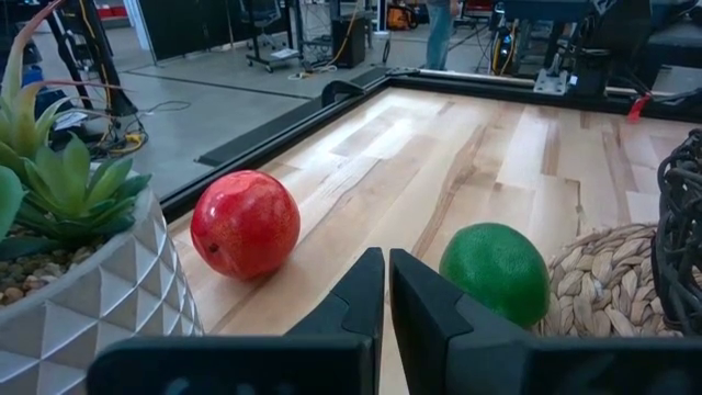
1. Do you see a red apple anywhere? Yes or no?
Yes
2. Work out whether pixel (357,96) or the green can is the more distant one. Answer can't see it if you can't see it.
can't see it
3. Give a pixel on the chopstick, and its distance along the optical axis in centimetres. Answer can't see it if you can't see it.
can't see it
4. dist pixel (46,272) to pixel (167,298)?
About 5.5 cm
